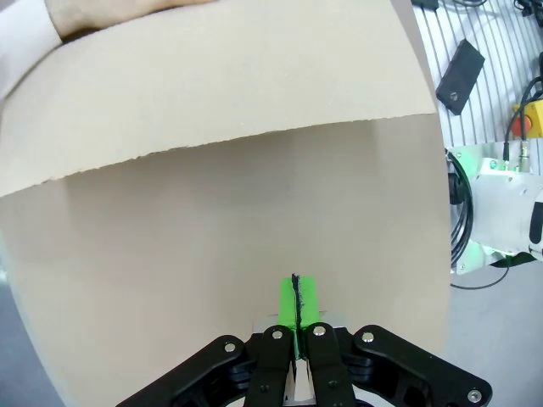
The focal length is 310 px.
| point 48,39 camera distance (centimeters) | 18.1 |
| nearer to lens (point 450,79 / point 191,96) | point 191,96 |
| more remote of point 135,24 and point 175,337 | point 175,337 |
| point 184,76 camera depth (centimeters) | 18.5 |
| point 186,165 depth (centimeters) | 30.9 |
